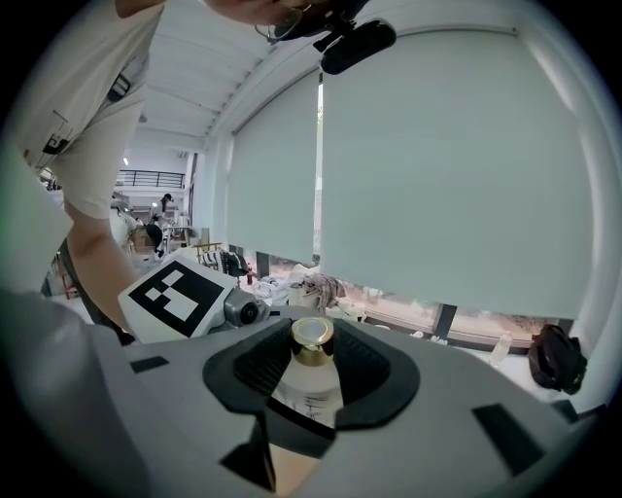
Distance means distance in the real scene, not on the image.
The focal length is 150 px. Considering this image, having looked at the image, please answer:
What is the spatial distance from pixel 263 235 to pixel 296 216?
55.9cm

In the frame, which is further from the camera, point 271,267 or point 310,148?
point 271,267

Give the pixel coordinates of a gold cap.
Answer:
[313, 336]

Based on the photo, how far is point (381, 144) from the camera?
0.77 metres

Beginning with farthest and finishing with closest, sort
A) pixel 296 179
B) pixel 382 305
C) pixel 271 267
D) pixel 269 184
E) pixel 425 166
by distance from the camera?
pixel 271 267 → pixel 269 184 → pixel 296 179 → pixel 382 305 → pixel 425 166

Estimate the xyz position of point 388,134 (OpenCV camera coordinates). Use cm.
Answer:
(48.2, -71.5, 73.0)

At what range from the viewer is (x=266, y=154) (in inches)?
59.49

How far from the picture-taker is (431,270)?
667 millimetres

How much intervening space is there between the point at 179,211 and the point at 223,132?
21.616 feet

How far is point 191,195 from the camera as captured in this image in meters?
5.99

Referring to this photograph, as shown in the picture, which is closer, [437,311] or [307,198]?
[437,311]

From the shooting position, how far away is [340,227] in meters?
1.02

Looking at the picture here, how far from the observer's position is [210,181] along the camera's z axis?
2.30m

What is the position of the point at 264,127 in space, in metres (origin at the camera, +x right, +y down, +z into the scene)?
(-0.601, -1.535, 1.523)

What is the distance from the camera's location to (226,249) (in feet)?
7.91

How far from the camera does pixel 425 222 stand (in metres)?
0.68

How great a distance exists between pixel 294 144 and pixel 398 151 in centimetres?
94.3

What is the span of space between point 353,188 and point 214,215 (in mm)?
2327
